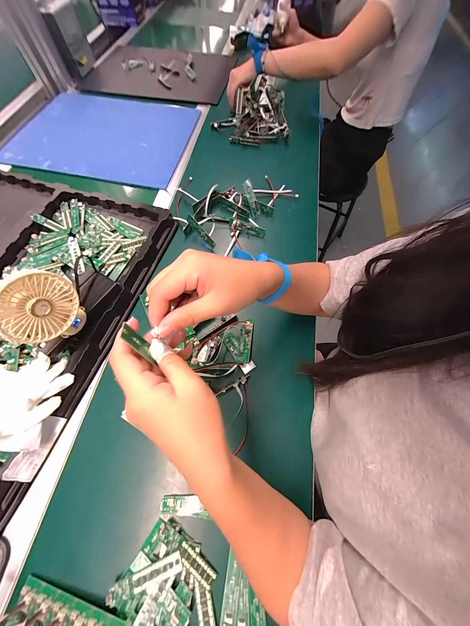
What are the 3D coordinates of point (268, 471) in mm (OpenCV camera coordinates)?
(47, 226, 317)

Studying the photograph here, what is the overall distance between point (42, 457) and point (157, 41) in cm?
190.5

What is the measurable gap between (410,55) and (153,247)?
0.829m

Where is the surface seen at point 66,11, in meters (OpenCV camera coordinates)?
(-0.494, -0.885, 0.653)

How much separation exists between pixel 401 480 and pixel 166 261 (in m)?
0.501

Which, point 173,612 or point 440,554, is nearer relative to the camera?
point 440,554

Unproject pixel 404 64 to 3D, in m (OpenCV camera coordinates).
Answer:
(0.451, -0.661, 0.593)

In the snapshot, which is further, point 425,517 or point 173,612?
point 173,612

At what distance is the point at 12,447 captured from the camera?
0.906 feet

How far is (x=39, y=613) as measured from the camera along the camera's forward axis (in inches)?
9.50

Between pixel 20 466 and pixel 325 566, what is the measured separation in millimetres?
370

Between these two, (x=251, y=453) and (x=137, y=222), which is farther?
(x=137, y=222)

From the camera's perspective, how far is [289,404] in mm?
371

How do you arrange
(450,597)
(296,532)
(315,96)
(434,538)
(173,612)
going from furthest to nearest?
(315,96), (173,612), (296,532), (434,538), (450,597)

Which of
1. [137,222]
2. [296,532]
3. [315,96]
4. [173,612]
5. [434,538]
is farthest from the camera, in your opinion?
[315,96]

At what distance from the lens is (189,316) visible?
0.606 ft

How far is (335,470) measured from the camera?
9.41 inches

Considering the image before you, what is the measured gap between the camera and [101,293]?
377 millimetres

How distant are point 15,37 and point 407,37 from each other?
1095 mm

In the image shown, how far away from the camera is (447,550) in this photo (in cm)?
14.7

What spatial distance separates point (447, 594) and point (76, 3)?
2.773 m

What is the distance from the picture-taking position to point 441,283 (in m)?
0.185

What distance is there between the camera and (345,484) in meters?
0.226
